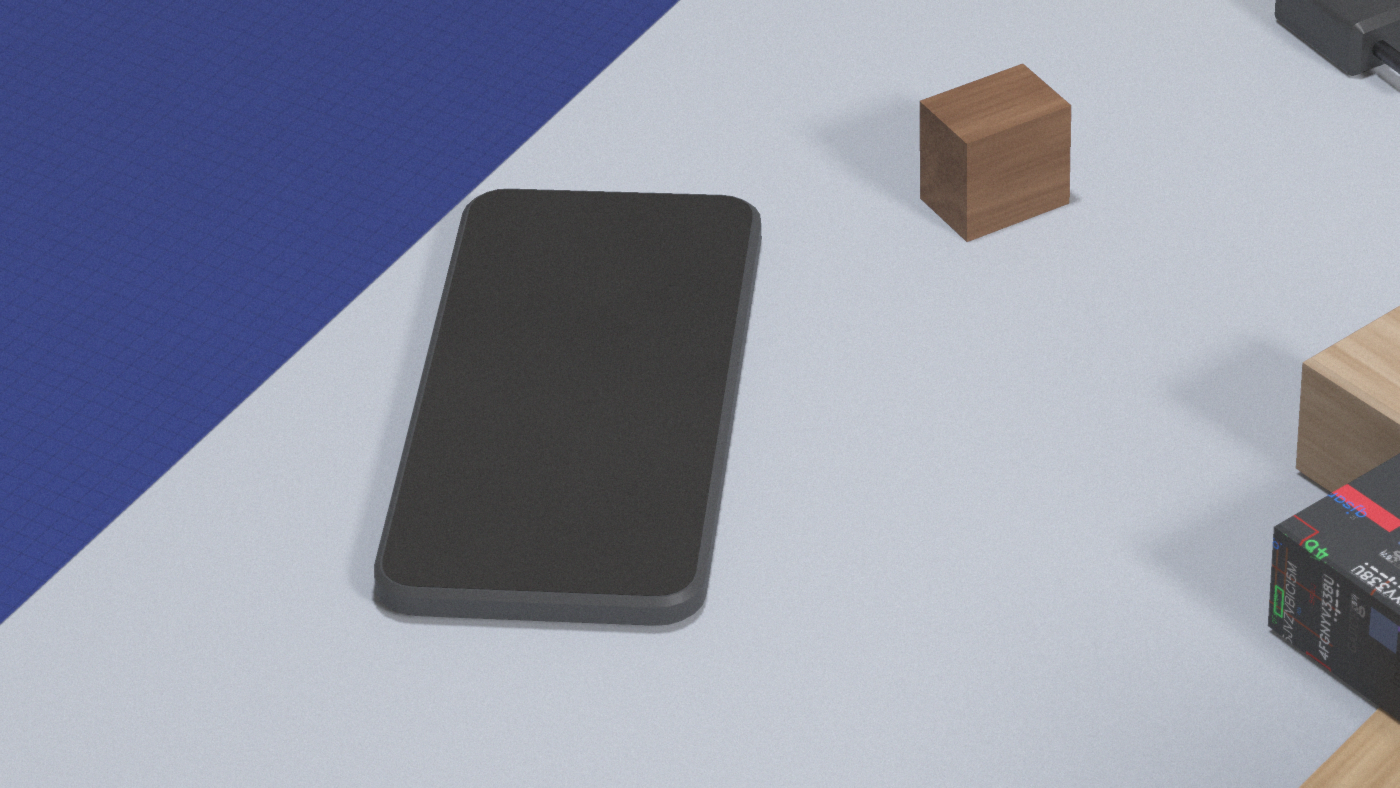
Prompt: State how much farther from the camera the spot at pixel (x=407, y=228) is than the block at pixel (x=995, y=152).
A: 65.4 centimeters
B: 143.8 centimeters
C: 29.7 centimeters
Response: B: 143.8 centimeters

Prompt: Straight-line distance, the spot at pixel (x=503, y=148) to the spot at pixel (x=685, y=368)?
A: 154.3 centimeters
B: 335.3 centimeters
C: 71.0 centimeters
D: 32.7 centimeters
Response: A: 154.3 centimeters

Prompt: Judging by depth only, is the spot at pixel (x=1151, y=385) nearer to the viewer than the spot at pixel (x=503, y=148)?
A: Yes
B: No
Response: A: Yes

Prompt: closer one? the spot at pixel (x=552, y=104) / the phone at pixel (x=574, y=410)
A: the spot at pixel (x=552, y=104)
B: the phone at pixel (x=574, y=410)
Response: B: the phone at pixel (x=574, y=410)

